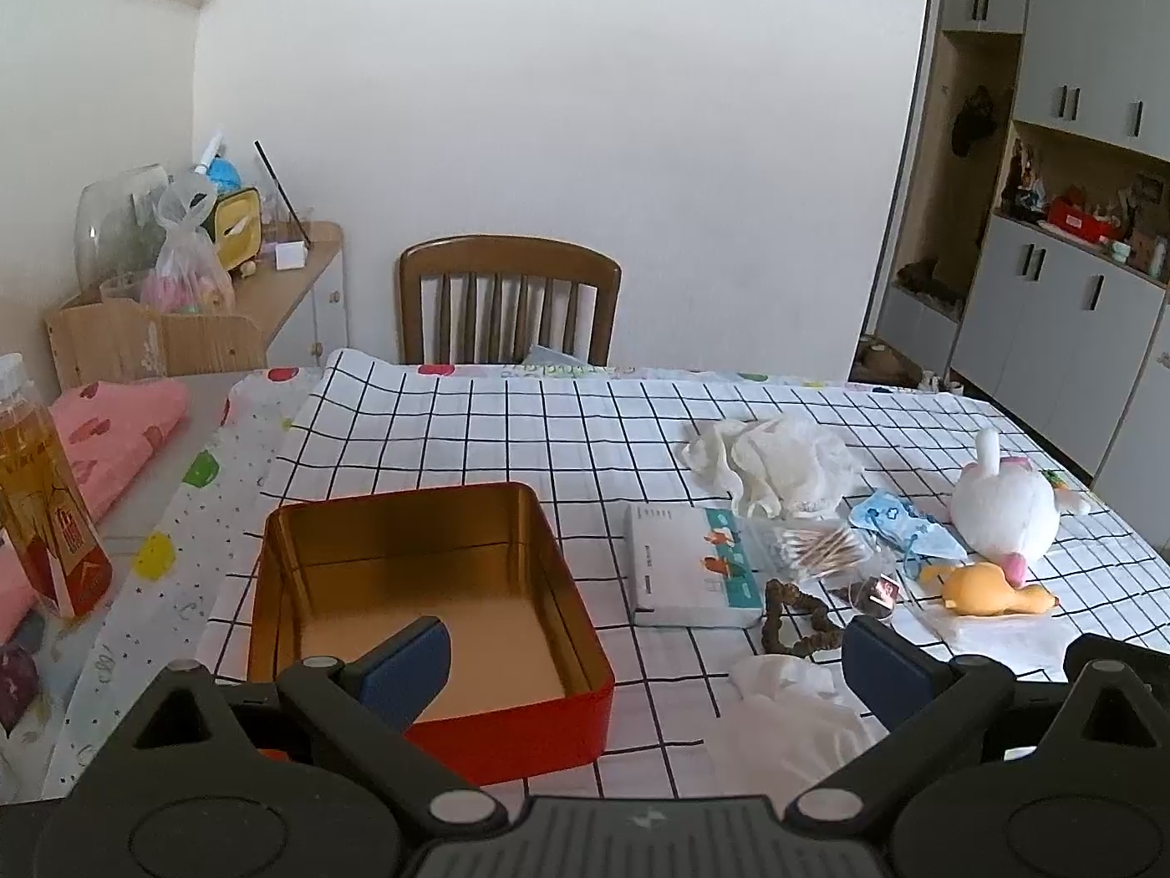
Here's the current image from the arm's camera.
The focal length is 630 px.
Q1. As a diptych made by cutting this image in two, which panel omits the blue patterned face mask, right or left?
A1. Left

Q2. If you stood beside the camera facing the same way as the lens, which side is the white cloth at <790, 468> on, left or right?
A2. Right

